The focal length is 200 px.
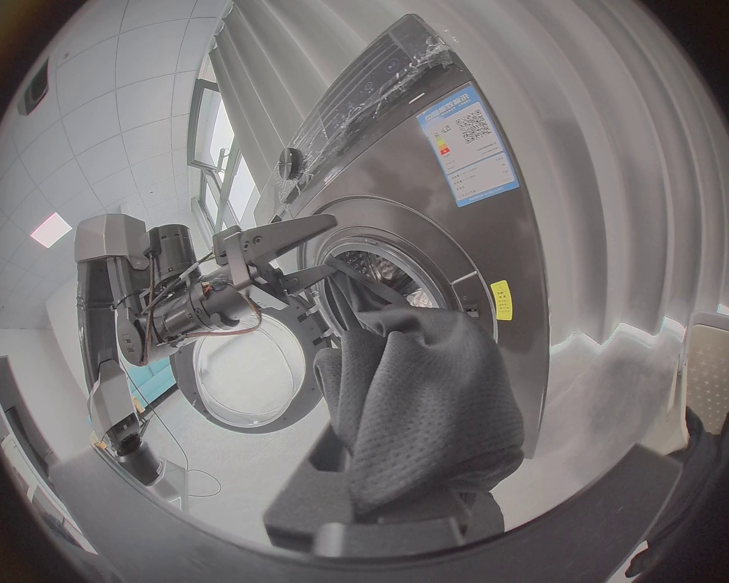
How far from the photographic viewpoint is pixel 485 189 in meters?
0.164

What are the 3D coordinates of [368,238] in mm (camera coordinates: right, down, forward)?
(6, -82, 301)

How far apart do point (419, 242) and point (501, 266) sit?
10.6cm

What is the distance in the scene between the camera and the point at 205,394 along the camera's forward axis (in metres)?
0.391

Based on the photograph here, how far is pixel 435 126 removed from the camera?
0.518ft

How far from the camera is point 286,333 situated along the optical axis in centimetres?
47.8

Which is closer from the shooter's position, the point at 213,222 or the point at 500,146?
the point at 500,146

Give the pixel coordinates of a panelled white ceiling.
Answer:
(115, 98)

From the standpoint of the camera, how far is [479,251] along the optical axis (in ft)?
0.655

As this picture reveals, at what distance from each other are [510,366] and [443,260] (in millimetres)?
187

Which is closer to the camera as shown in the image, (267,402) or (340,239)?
(340,239)

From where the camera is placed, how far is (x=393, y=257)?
28.4 centimetres

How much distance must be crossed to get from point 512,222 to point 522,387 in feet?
0.824

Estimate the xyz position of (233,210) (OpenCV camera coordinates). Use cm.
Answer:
(-179.4, -110.2, 227.2)

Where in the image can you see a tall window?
[220,159]

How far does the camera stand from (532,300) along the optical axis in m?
0.181

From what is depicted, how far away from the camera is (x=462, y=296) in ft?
0.813

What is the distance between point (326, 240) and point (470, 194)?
27.1 centimetres

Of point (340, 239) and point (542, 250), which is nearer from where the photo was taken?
point (542, 250)
